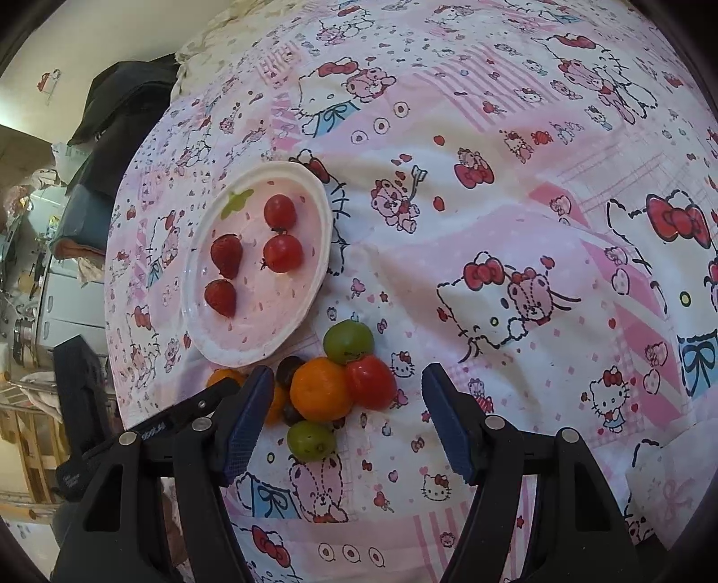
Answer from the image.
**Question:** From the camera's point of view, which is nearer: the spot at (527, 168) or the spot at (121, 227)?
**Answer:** the spot at (527, 168)

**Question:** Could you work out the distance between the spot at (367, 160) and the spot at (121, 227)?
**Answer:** 50.2 cm

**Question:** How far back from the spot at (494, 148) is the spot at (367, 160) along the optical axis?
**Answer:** 5.0 cm

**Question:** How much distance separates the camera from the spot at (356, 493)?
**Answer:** 14.7 cm

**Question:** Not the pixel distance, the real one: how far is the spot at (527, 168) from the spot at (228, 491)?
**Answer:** 34.5 cm

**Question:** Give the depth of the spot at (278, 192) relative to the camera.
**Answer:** 25.7 cm

